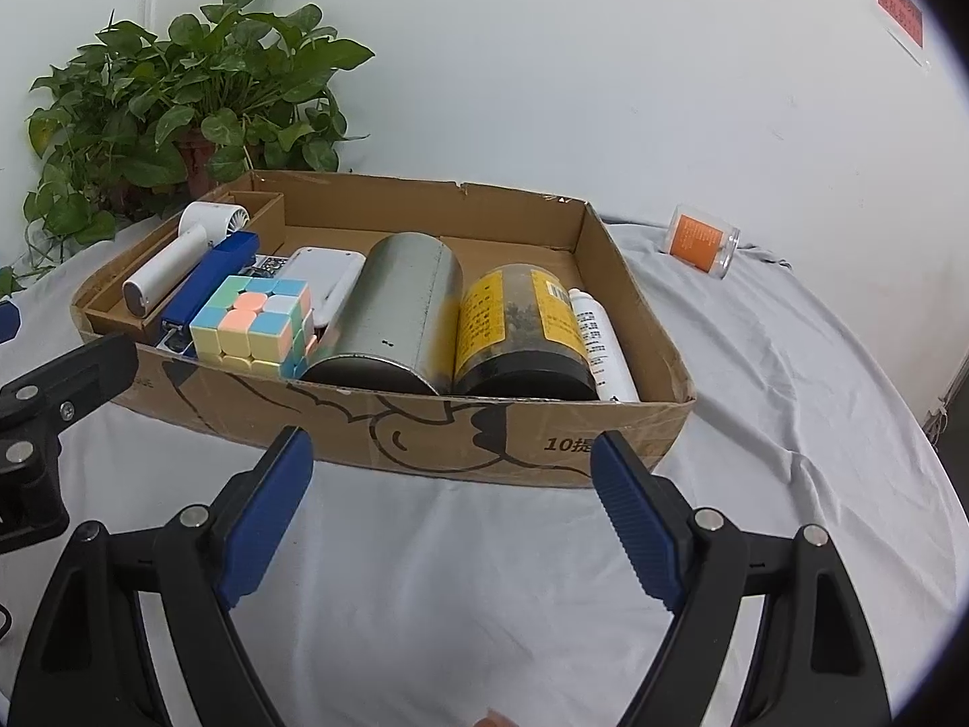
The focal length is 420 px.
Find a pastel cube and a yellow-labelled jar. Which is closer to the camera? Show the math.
Pastel cube: pixel (244, 320), depth ≈ 19.9 cm
Yellow-labelled jar: pixel (515, 323), depth ≈ 22.7 cm
Comparison: 19.9 < 22.7
Closer to the camera: pastel cube
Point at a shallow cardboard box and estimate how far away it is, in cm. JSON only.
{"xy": [515, 445], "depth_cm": 20.9}
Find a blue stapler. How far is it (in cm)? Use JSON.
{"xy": [212, 276], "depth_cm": 26.0}
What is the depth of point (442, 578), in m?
0.18
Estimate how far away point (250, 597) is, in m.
0.16
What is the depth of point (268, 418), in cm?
21.4
